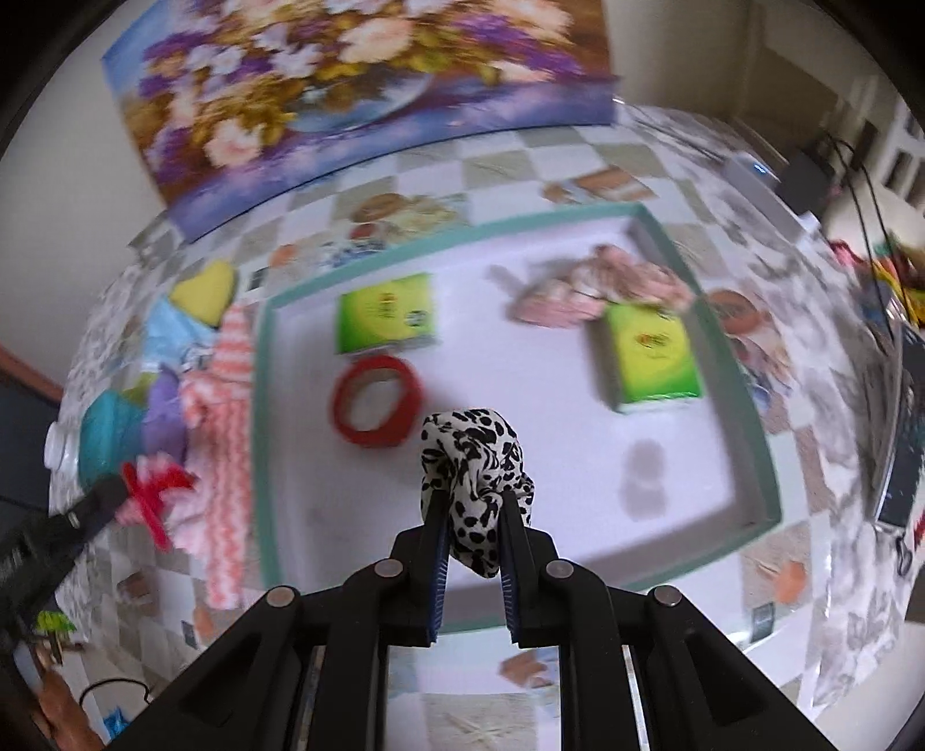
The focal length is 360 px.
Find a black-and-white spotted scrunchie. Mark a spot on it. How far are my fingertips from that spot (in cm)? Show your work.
Where the fingertips would meet: pixel (471, 504), depth ≈ 12.9 cm
Black-and-white spotted scrunchie: pixel (470, 457), depth ≈ 11.4 cm
Ahead = object depth − fingertip depth = 11.4 − 12.9 = -1.5 cm
Right of the fingertips ≈ 0.0 cm
Down from the fingertips ≈ -2.0 cm
Distance = √(ahead² + right² + down²) = √((-1.5)² + 0.0² + (-2.0)²) = 2.5 cm
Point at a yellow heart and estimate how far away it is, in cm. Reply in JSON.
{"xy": [206, 292], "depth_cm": 25.8}
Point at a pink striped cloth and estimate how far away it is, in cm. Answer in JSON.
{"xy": [223, 416], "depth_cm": 22.9}
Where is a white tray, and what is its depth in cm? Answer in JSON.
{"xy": [261, 405], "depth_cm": 21.0}
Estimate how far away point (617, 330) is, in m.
0.181
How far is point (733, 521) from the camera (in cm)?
15.7
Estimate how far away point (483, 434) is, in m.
0.124
